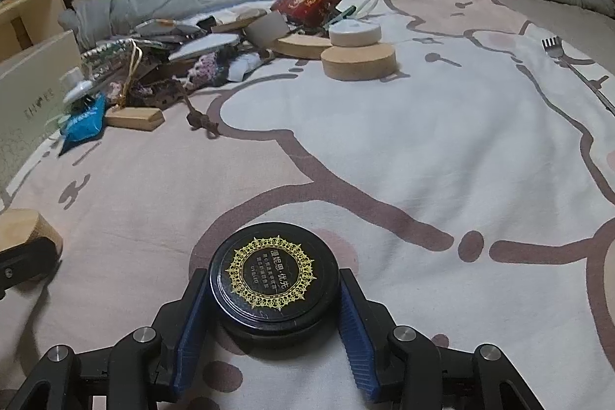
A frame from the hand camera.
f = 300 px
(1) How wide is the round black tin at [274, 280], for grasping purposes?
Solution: 4.6 cm.
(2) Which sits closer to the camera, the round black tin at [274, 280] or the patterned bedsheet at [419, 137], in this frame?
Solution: The round black tin.
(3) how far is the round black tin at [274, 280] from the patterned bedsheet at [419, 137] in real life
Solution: 11.9 cm.
